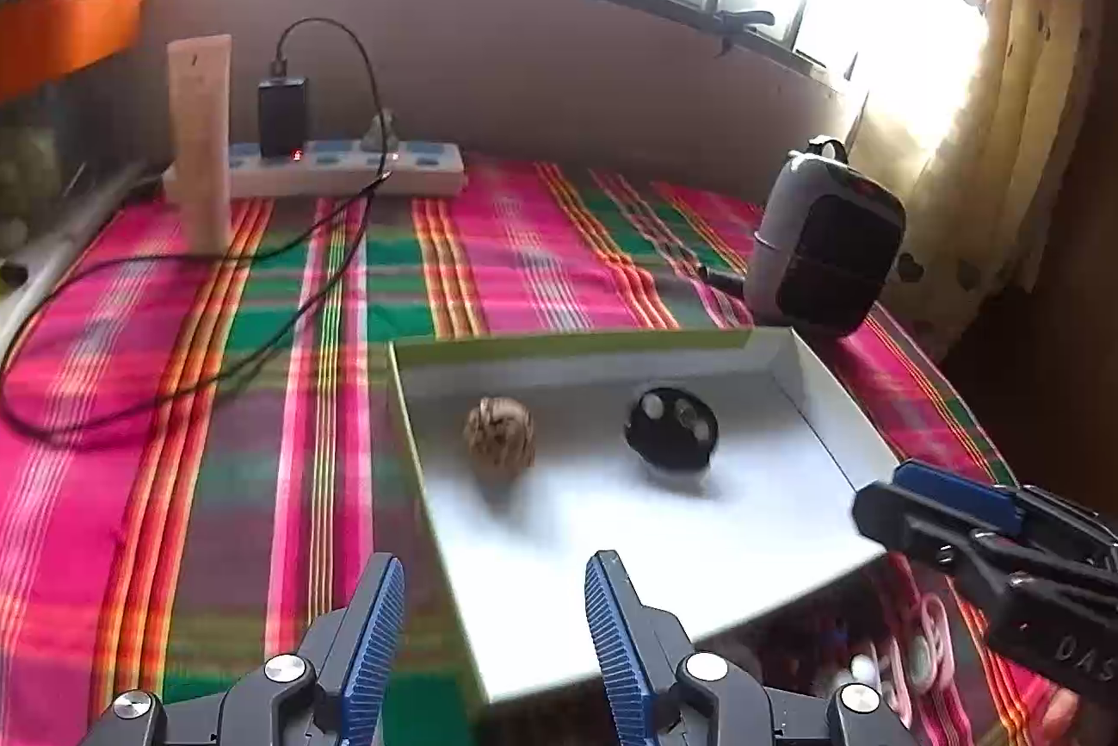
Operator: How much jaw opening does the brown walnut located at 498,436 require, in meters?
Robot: 0.027 meters
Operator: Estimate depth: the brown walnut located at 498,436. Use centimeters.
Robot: 20.4 centimeters
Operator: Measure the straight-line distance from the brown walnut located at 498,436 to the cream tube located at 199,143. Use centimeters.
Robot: 25.6 centimeters
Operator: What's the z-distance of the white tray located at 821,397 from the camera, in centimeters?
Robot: 27.0 centimeters
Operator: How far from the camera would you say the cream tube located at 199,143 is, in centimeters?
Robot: 25.1 centimeters
